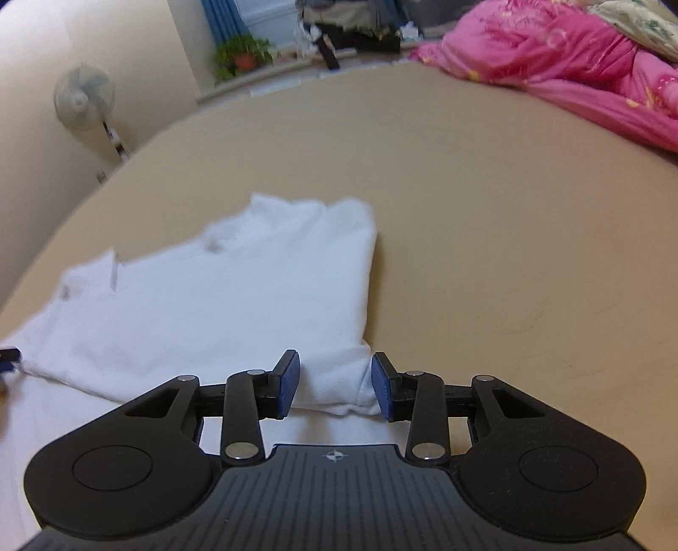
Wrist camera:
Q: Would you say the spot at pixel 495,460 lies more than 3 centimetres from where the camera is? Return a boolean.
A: True
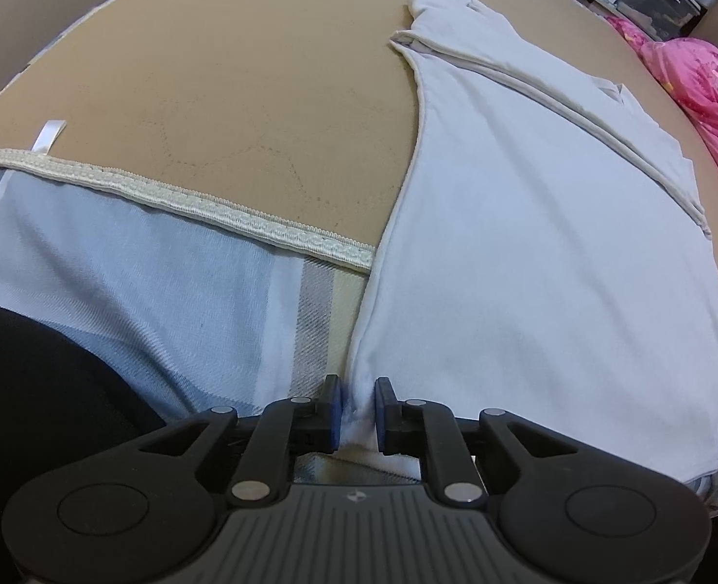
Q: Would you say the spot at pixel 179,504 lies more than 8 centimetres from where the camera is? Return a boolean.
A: False
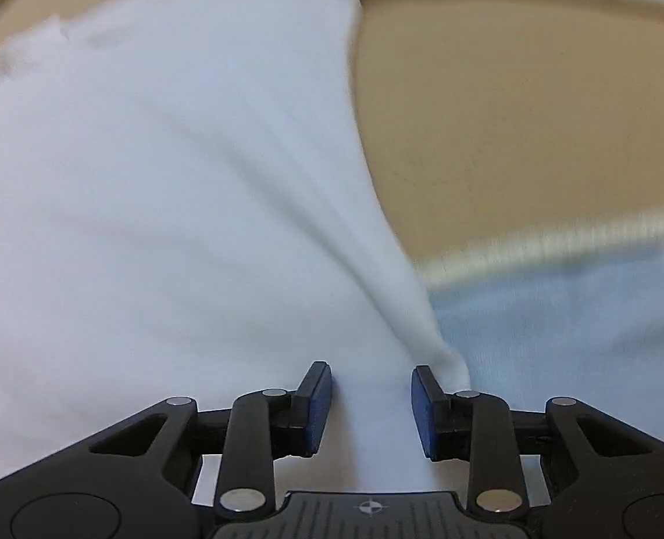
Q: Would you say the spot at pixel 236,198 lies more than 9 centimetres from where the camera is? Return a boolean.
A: True
